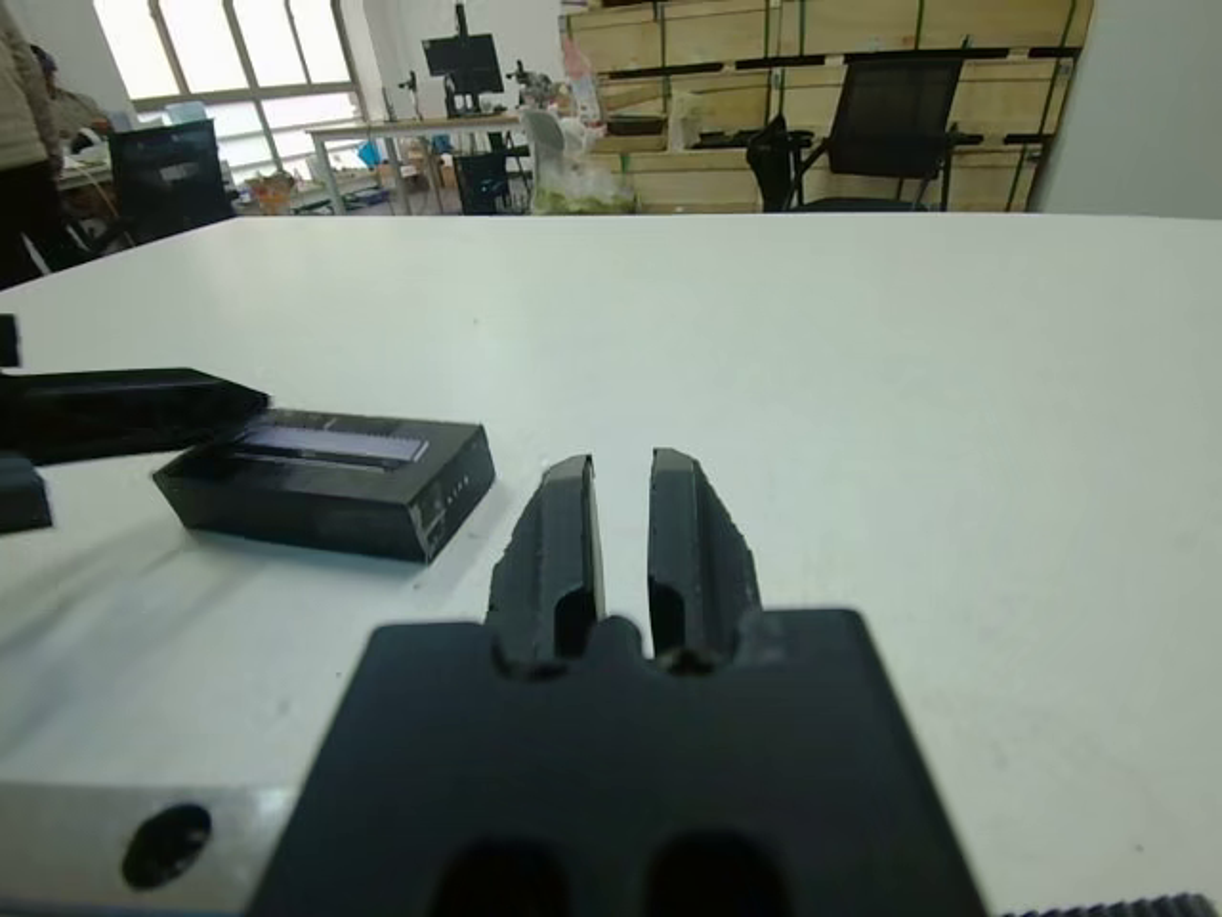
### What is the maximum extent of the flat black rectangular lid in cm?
About 12 centimeters.

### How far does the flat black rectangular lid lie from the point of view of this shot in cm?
About 20 centimeters.

